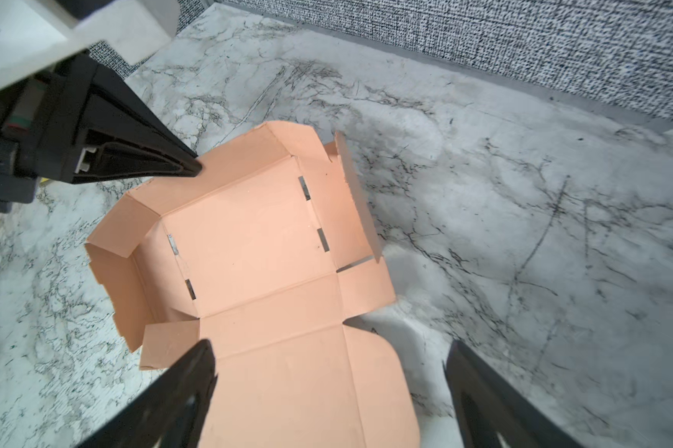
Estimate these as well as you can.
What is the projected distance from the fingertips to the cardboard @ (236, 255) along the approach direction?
approximately 12.8 centimeters
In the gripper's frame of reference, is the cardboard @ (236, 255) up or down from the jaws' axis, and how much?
down: 4.9 centimeters
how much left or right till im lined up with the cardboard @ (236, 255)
left: 8.9 centimeters
